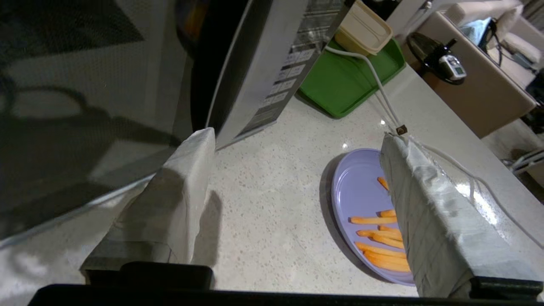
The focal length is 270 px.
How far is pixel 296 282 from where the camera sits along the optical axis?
294mm

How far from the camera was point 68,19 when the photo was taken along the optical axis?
113mm

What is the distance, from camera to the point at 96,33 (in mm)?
126

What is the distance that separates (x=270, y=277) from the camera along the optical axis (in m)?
0.284

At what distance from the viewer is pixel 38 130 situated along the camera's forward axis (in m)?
0.146

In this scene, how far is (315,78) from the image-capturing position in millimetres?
485

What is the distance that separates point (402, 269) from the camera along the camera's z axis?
1.148 feet

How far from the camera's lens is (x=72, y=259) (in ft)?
0.740

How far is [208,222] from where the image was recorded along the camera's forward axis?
0.940 feet
